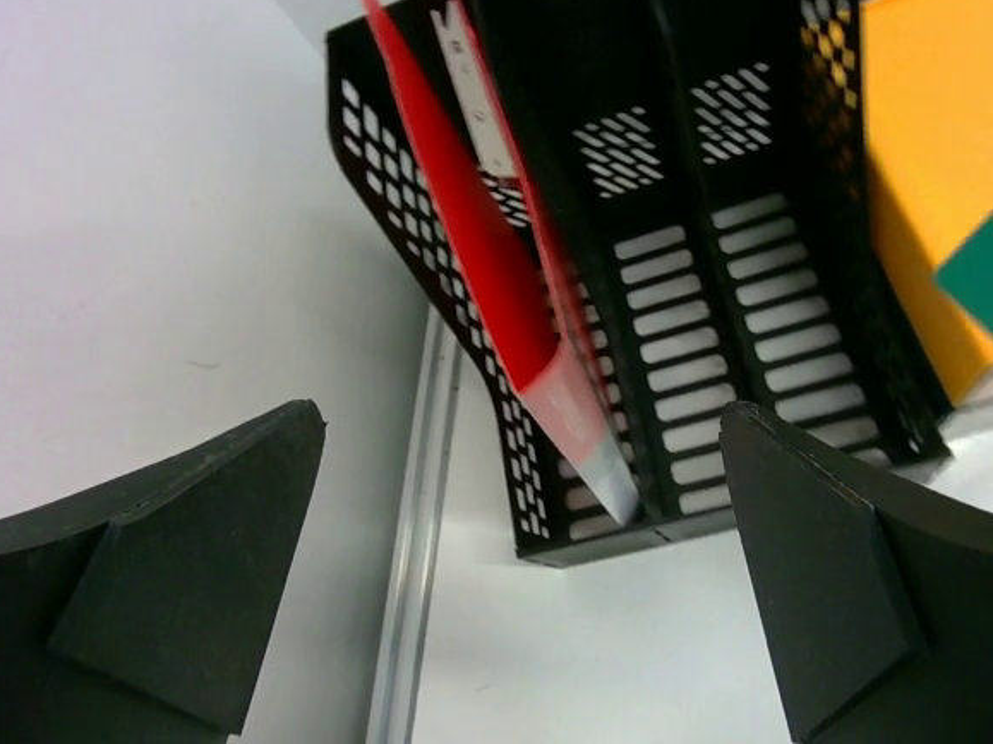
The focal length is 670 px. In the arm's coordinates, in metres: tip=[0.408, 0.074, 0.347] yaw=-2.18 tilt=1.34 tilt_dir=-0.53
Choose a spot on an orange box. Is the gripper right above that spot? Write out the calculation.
Orange box: pixel (976, 50)
Spot straight below the gripper: (698, 576)
Error right in the image ≈ 0.192 m
Error up in the image ≈ 0.246 m
Image right, in the arm's axes = (cos(yaw), sin(yaw)) = (cos(-2.18), sin(-2.18)) = (-0.572, -0.820)
Image up, in the arm's axes = (-sin(yaw), cos(yaw)) = (0.820, -0.572)
Move = error right * image right + error up * image up = 0.192 * (-0.572, -0.820) + 0.246 * (0.820, -0.572) = (0.092, -0.298) m
New position = tip + move = (0.408, 0.074) + (0.092, -0.298) = (0.500, -0.224) m
Distance to move = sqrt(0.092^2 + (-0.298)^2) = 0.312 m
Lined up (within 0.02 m)? 0.312 >= 0.02, so no
